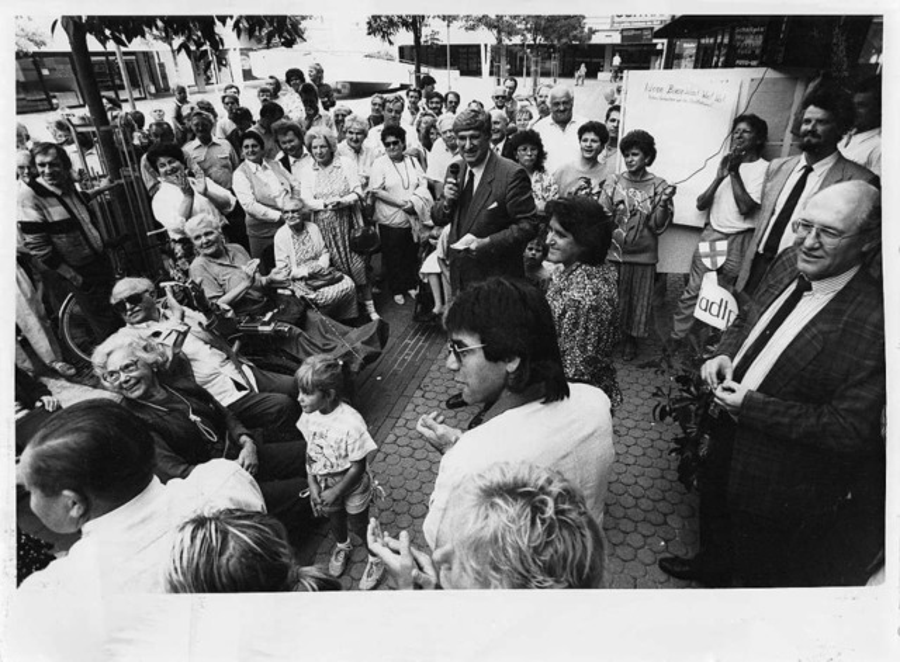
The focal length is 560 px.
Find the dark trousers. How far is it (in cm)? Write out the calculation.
Location: (716, 501)
Edges: (713, 574), (720, 412)
Apparent span = √((720 - 713)² + (574 - 412)²) = 162 px
Real span ≈ 55.2 cm
Distance = focal length · real span / apparent span = 560 · 55.2 / 162 = 190.8 cm
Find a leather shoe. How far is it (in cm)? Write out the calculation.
Location: (693, 571)
Edges: (660, 561), (730, 582)
Apparent span = √((730 - 660)² + (582 - 561)²) = 73 px
Real span ≈ 25.6 cm
Distance = focal length · real span / apparent span = 560 · 25.6 / 73 = 196.4 cm
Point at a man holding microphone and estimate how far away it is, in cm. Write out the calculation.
Location: (484, 207)
Edges: (477, 111), (490, 276)
Apparent span = √((490 - 477)² + (276 - 111)²) = 166 px
Real span ≈ 79.7 cm
Distance = focal length · real span / apparent span = 560 · 79.7 / 166 = 268.9 cm
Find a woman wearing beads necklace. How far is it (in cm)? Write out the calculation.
Location: (198, 425)
Edges: (97, 349), (311, 515)
Apparent span = √((311 - 97)² + (515 - 349)²) = 271 px
Real span ≈ 91.1 cm
Distance = focal length · real span / apparent span = 560 · 91.1 / 271 = 188.3 cm
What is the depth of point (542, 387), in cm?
140.1
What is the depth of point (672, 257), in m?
3.304
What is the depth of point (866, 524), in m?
1.576
